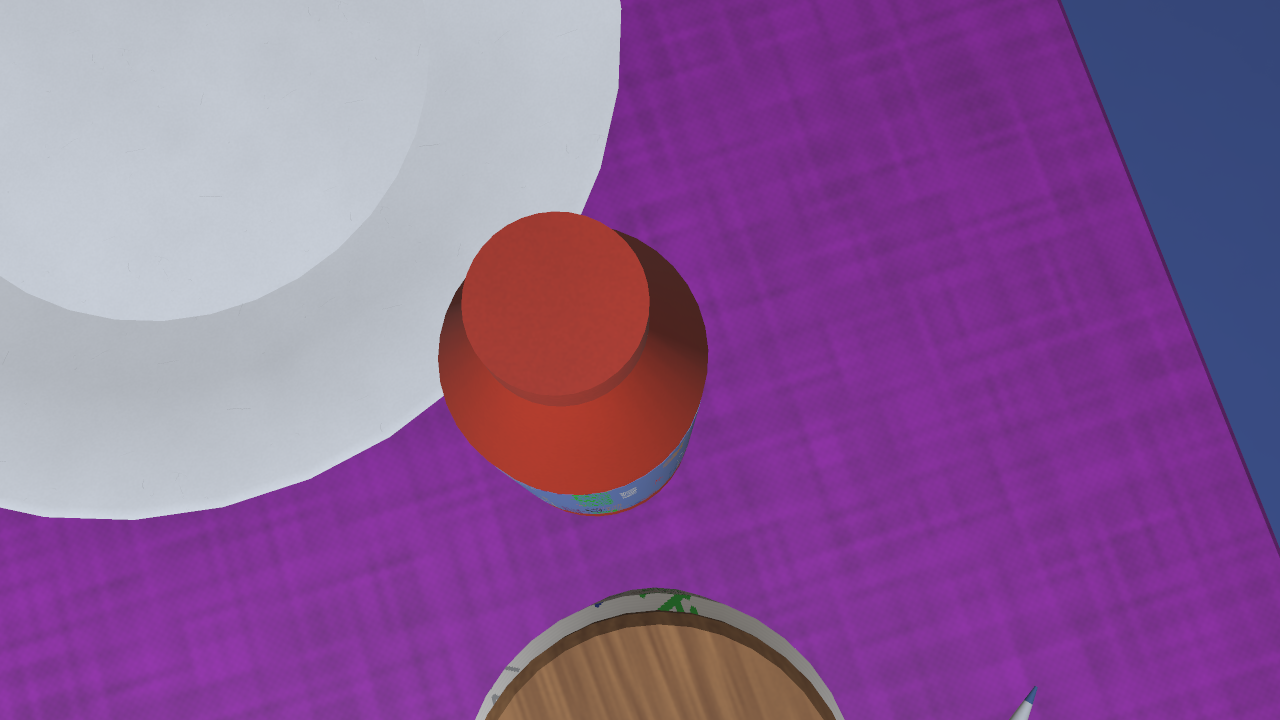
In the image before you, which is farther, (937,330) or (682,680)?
(937,330)

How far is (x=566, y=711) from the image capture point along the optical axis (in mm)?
207

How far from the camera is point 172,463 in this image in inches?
13.29

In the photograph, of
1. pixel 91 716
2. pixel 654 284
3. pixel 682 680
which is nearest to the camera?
pixel 682 680

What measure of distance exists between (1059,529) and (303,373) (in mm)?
213

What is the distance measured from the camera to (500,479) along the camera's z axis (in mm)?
355

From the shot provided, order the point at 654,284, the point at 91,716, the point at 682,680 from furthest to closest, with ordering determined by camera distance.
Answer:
the point at 91,716
the point at 654,284
the point at 682,680

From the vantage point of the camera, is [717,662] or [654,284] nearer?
[717,662]

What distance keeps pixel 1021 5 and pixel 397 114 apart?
0.614 ft

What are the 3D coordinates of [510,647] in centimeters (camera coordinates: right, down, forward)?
(-3.5, 7.9, 34.7)

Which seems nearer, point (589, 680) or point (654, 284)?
point (589, 680)

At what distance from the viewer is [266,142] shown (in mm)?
368

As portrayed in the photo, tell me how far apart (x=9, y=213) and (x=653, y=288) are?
0.750ft

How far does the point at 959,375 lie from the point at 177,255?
0.738 ft

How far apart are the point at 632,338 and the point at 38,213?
0.240 meters

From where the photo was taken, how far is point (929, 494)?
35.3 cm

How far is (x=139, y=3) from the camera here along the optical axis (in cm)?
37.5

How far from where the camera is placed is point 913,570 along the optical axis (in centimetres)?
35.0

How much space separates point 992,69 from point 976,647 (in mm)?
167

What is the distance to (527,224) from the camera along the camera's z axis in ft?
0.670

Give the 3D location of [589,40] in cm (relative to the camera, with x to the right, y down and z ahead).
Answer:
(-1.4, -8.9, 35.5)

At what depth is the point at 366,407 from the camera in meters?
0.339

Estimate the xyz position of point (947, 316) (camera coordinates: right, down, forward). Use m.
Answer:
(0.088, -0.012, 0.362)
